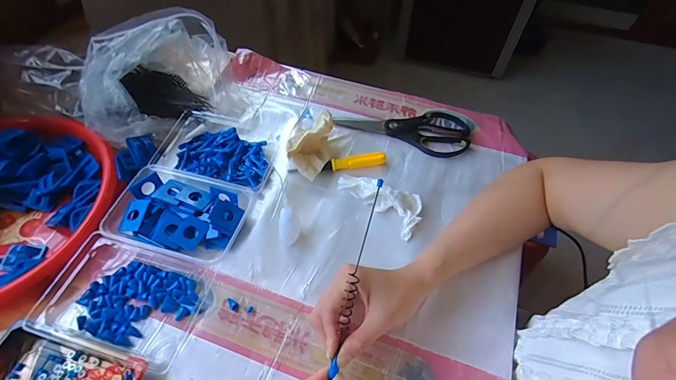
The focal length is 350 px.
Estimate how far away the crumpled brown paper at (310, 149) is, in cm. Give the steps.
Edge pixels: (331, 114), (291, 163)
Real size ≈ 9.2 cm
Apparent size = √((331 − 291)² + (163 − 114)²) = 63 px
Distance = focal length × real size ÷ apparent size = 350 × 9.2 ÷ 63 = 51.1 cm
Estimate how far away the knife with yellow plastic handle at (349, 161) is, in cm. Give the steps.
Edge pixels: (323, 166), (386, 158)
Real size ≈ 9.4 cm
Apparent size = √((386 − 323)² + (166 − 158)²) = 64 px
Distance = focal length × real size ÷ apparent size = 350 × 9.4 ÷ 64 = 51.4 cm
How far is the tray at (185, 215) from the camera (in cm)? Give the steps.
Edge pixels: (118, 197), (239, 232)
Real size ≈ 16.5 cm
Apparent size = √((239 − 118)² + (232 − 197)²) = 126 px
Distance = focal length × real size ÷ apparent size = 350 × 16.5 ÷ 126 = 45.8 cm
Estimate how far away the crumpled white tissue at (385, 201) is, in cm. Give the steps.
Edge pixels: (341, 175), (414, 230)
Real size ≈ 12.5 cm
Apparent size = √((414 − 341)² + (230 − 175)²) = 91 px
Distance = focal length × real size ÷ apparent size = 350 × 12.5 ÷ 91 = 48.1 cm
